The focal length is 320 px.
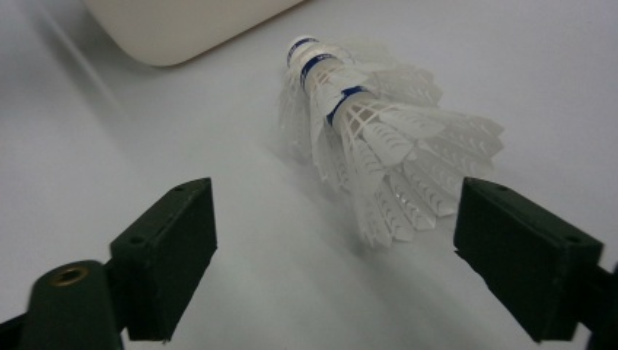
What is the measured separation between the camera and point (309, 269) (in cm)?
13.6

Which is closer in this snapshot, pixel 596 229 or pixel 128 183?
pixel 596 229

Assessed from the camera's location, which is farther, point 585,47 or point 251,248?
point 585,47

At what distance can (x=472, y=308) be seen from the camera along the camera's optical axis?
123mm

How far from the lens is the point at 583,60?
196 millimetres

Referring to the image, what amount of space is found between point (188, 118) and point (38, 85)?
12.4 cm

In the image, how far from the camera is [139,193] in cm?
16.5

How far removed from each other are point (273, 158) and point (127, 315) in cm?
11.4

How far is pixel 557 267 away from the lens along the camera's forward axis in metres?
0.063

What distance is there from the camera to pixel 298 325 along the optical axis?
12.4cm

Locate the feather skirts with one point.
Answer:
(394, 168)

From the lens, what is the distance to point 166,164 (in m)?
0.174

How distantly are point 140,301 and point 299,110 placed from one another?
12.4cm

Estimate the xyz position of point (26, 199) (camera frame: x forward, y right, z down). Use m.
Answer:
(0.167, -0.150, 0.013)

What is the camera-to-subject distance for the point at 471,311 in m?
0.122

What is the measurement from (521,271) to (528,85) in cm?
16.1

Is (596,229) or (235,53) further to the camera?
(235,53)

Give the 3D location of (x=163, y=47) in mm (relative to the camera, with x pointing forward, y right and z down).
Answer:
(204, -94, -82)
